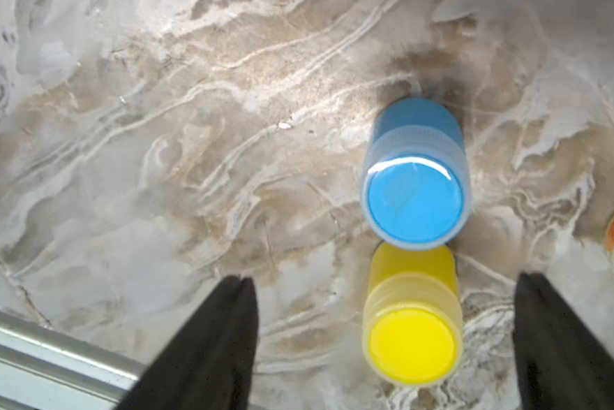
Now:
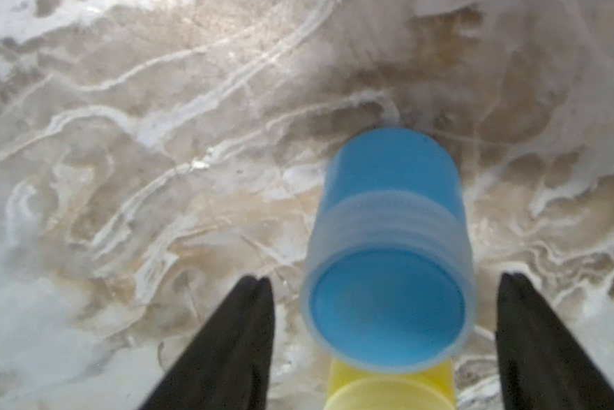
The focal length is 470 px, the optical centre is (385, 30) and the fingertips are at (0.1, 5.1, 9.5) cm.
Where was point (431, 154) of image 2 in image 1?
[443, 113]
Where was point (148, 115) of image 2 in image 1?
[253, 88]
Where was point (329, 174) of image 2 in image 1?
[372, 133]
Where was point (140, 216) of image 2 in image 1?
[237, 166]
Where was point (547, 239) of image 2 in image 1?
[525, 188]
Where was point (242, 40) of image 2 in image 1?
[321, 36]
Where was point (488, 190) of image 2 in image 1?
[482, 148]
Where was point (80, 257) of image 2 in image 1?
[190, 198]
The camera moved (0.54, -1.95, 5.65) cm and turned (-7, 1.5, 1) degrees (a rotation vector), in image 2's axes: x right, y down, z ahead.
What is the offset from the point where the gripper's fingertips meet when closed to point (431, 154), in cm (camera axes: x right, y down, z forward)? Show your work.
Match in image 1: (443, 113)
Lens distortion: small
Without the rotation = (443, 113) rotated by (7, -1.5, -1) degrees = (431, 54)
Shift in y = 54 - 154 = -100 px
Pixels from centre = 54 - 30 = 24 px
Depth = (focal length · move down - pixels from centre · move ahead) / shift = (470 · (-1.95) - 24 · 5.65) / (-100) = (-916.5 - 135.6) / (-100) = -1052.1 / (-100) = 10.5 cm
Right of the camera ≈ 1.0 cm
Down from the camera ≈ 2.6 cm
Offset = (right, down, depth) - fingertips = (1.0, 2.6, 10.5) - (0.1, 5.1, 9.5) = (0.9, -2.5, 1.0) cm
Between the fingers? no
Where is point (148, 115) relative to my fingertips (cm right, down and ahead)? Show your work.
Match in image 1: (253, 88)
Lens distortion: small
Without the rotation = (253, 88) rotated by (7, -1.5, -1) degrees = (241, 33)
Shift in x = 241 - 148 = 93 px
Pixels from centre = 241 - 385 = -144 px
Depth = (focal length · move right - pixels from centre · move ahead) / shift = (470 · 0.54 - (-144) · 5.65) / 93 = (253.8 - (-813.6)) / 93 = 1067.4 / 93 = 11.5 cm
Right of the camera ≈ -5.8 cm
Down from the camera ≈ 1.9 cm
Offset = (right, down, depth) - fingertips = (-5.8, 1.9, 11.5) - (0.1, 5.1, 9.5) = (-5.9, -3.2, 2.0) cm
Between the fingers? no
